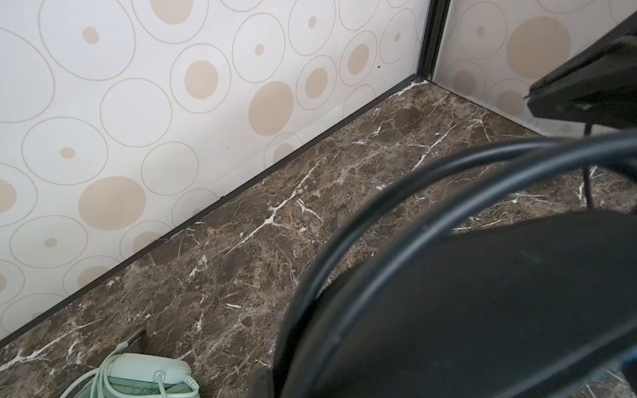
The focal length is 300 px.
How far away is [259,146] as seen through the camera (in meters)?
0.628

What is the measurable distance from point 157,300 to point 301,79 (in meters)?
0.467

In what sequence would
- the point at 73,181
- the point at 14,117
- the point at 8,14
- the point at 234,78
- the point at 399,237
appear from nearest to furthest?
the point at 399,237 → the point at 8,14 → the point at 14,117 → the point at 73,181 → the point at 234,78

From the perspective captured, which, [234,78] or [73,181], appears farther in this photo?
[234,78]

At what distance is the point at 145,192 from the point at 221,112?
0.192 m

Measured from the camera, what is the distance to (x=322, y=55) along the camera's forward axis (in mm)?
607

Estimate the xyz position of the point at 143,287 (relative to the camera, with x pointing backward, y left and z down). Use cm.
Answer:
(-48.9, 30.9, 14.5)

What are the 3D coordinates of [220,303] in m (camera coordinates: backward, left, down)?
(-0.466, 0.160, 0.159)

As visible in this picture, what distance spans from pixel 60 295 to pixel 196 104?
16.45 inches

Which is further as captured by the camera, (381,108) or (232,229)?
(381,108)

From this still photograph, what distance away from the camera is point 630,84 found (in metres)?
0.172

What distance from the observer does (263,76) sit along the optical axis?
546 mm

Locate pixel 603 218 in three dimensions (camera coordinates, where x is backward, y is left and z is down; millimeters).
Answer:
(-83, -68, 5)

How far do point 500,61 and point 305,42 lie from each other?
41.8 centimetres

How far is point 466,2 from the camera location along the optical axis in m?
0.686

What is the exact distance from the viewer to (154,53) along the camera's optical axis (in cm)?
40.8

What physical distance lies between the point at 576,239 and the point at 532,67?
0.718 meters

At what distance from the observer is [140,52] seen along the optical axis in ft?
1.301

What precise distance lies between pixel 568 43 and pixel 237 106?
0.588 m

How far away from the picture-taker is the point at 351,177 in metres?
0.604

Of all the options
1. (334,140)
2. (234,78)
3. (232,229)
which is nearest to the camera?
(234,78)

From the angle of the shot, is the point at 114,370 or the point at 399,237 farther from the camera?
the point at 114,370

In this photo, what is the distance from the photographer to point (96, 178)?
17.36 inches
